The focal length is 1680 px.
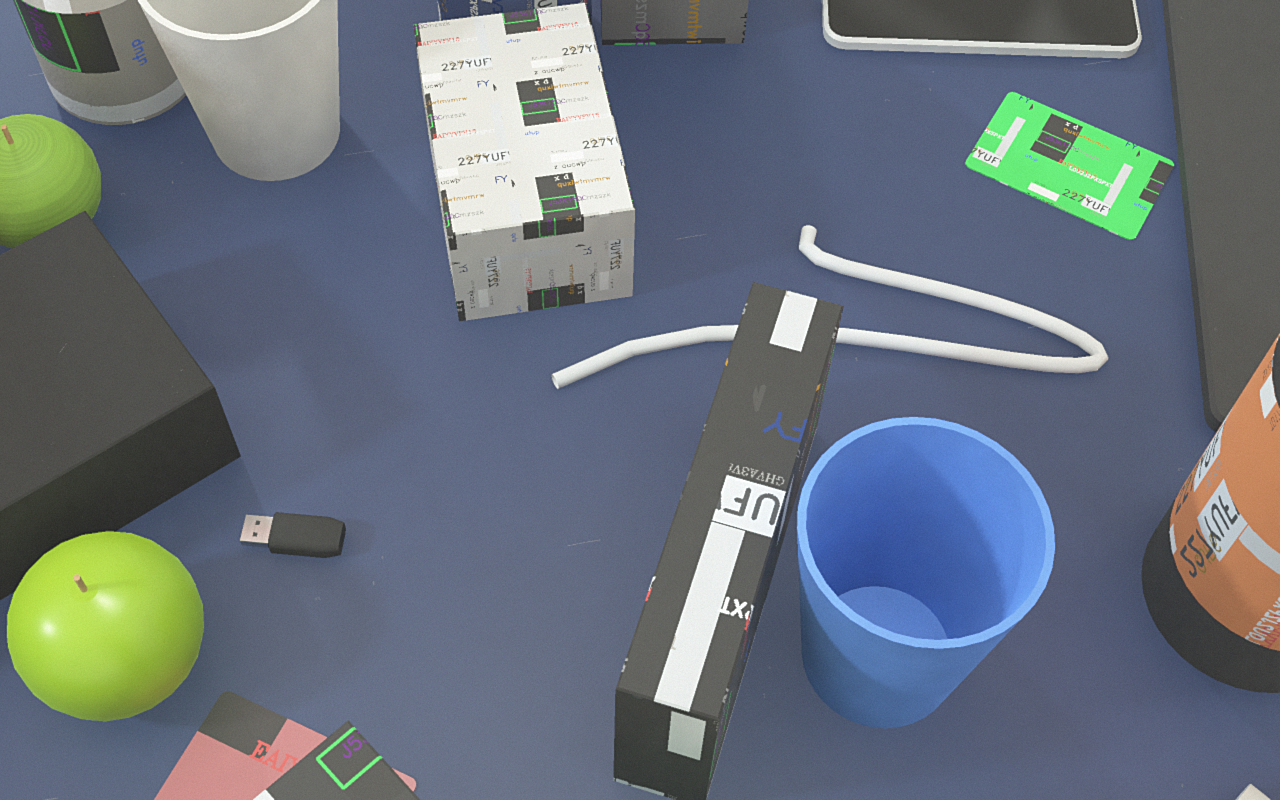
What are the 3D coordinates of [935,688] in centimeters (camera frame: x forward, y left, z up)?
(59.9, -10.6, -10.3)

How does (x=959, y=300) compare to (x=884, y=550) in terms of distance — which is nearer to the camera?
(x=884, y=550)

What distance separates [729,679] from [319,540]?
0.201 m

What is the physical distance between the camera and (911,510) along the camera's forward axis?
63.2 centimetres

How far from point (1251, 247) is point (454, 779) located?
1.392 feet

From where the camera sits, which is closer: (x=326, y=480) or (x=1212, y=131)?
(x=326, y=480)

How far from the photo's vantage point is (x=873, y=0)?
836mm

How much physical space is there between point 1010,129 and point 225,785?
466mm

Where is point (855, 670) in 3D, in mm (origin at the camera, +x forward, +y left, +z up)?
(593, -76, -96)

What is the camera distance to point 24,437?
2.105 ft

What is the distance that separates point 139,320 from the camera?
670 millimetres

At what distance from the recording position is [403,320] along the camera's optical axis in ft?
2.433

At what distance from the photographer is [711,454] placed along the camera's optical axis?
1.968 ft

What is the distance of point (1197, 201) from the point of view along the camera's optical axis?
0.770 metres

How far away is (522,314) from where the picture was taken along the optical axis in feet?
2.443

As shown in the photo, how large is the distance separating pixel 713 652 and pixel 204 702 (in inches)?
8.45

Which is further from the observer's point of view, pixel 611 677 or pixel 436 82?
pixel 436 82
